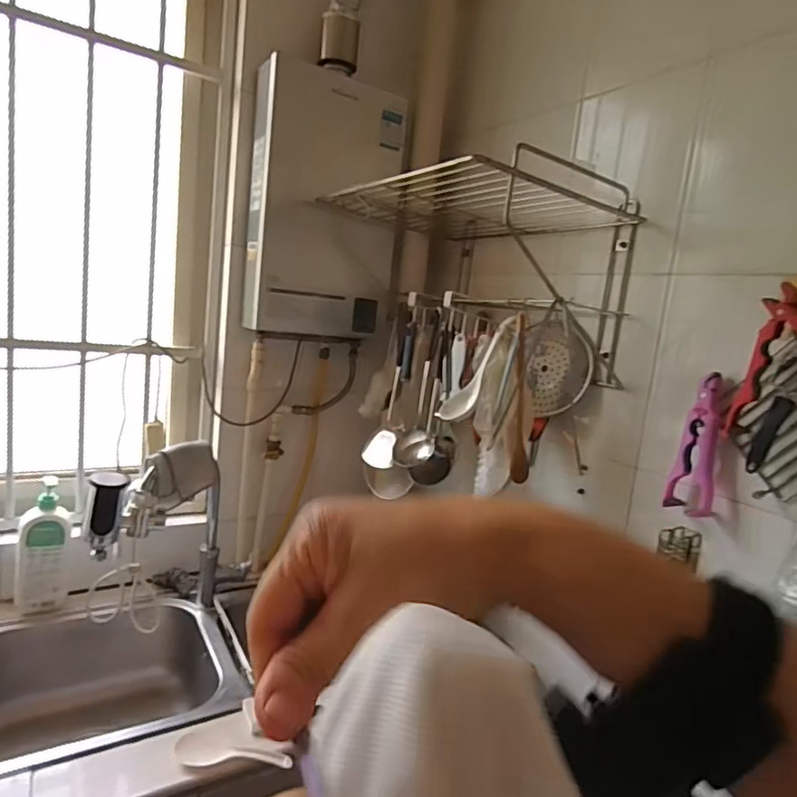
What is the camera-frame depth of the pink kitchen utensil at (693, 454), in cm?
82.6
